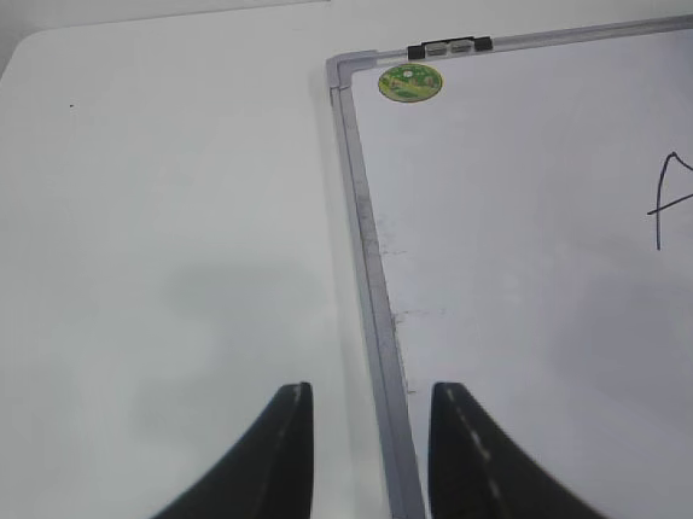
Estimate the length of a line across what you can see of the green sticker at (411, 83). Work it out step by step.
Actual size ~ 5.4 cm
Endpoints: (379, 83), (442, 83)
Apparent size = 442 - 379 = 63 px
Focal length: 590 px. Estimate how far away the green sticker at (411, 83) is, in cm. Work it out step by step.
Depth = focal length * actual size / apparent size = 590 * 5.4 / 63 = 50.6 cm
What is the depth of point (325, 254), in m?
0.40
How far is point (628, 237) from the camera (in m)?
0.39
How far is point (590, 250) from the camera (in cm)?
38.9
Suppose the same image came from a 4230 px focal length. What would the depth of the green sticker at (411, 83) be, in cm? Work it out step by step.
Depth = focal length * actual size / apparent size = 4230 * 5.4 / 63 = 362.6 cm
